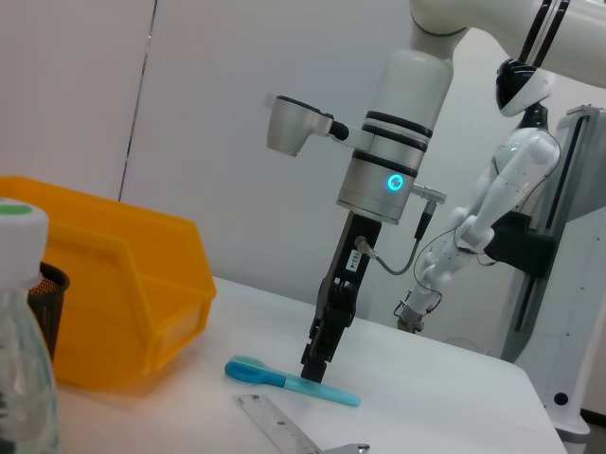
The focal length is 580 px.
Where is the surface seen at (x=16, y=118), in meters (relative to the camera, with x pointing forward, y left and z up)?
(0.600, 0.288, 0.114)

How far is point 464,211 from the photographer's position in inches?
78.87

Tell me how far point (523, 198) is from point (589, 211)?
8.06 inches

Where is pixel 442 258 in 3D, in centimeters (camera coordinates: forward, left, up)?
(189.2, -47.8, -9.6)

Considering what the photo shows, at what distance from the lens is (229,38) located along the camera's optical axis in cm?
79.0

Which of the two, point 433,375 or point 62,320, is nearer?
point 62,320

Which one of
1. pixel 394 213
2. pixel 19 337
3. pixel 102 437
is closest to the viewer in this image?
pixel 19 337

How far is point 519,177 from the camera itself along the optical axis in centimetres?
178.5

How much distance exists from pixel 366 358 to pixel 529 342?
1448 mm

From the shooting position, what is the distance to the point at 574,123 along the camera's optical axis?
185.9cm

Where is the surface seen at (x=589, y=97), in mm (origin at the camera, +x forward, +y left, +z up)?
(2258, -1134, 512)

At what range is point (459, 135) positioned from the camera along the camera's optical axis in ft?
7.554

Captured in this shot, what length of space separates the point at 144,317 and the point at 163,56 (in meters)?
0.499

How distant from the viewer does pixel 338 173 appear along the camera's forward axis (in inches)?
31.40

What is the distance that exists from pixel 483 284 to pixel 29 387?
2.340 metres

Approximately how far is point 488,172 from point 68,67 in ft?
5.439

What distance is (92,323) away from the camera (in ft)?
1.373

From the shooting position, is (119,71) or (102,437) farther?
(119,71)

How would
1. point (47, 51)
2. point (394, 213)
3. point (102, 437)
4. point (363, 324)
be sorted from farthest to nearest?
point (363, 324)
point (47, 51)
point (394, 213)
point (102, 437)

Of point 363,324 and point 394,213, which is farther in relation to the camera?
point 363,324

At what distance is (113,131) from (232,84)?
17.8cm

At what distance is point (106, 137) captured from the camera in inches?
31.48

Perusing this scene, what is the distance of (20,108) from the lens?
60.0cm
